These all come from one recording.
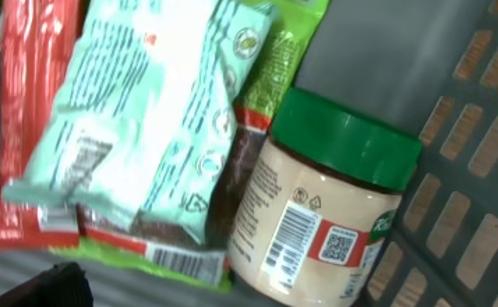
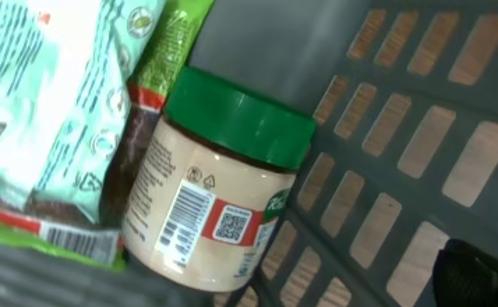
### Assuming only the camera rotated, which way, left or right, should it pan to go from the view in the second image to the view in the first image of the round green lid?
left

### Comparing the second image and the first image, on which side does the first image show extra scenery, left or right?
left

